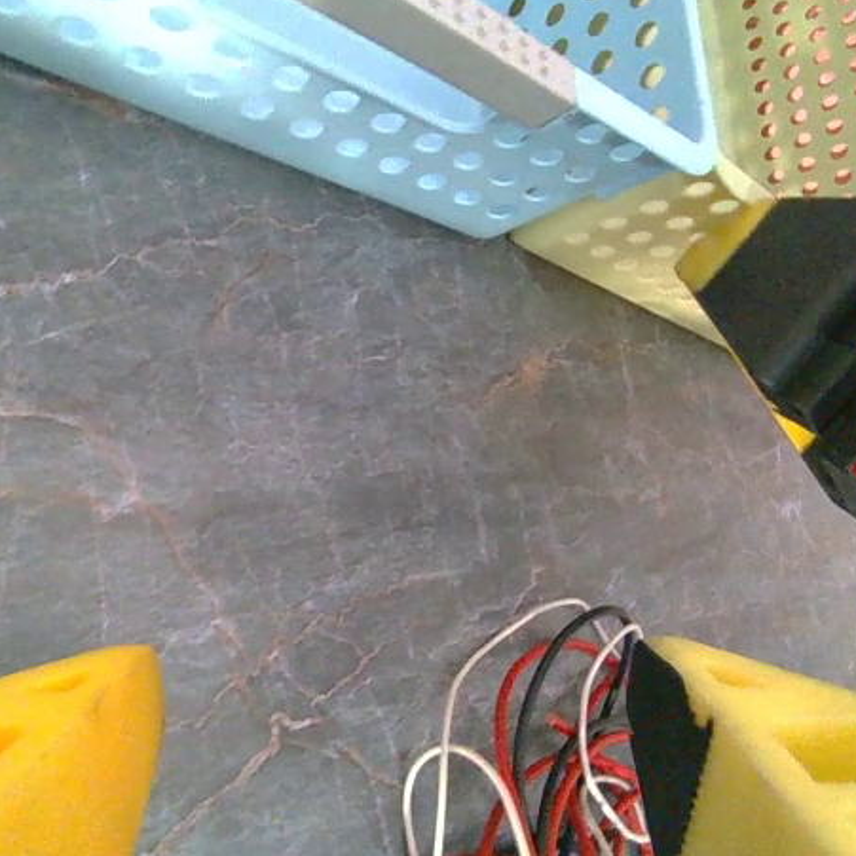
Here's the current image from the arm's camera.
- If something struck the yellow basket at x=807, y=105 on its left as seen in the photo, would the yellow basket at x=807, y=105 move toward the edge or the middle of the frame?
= the edge
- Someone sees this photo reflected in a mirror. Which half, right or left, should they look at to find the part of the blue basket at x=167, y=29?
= right
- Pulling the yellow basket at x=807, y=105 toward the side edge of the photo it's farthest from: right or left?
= left
